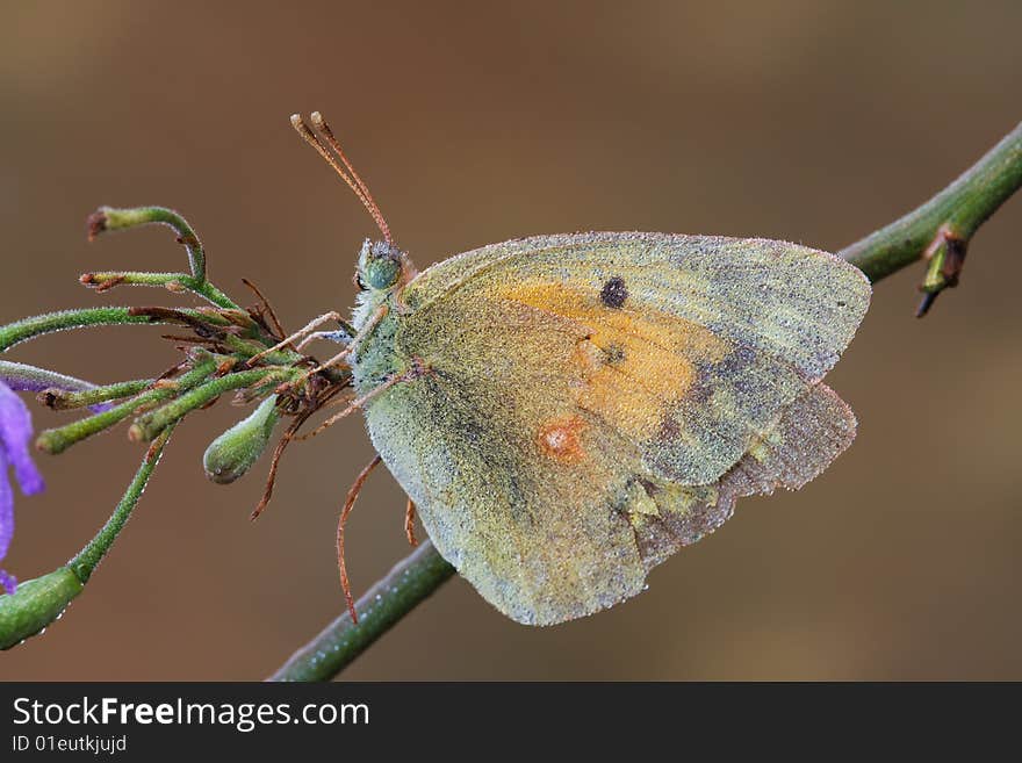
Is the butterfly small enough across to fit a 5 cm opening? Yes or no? Yes.
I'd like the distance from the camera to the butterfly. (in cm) Roughly 9.9 cm.
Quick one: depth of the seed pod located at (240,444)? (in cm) It's 9.2 cm away.
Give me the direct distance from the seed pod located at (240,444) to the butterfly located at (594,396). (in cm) Approximately 2.0 cm.
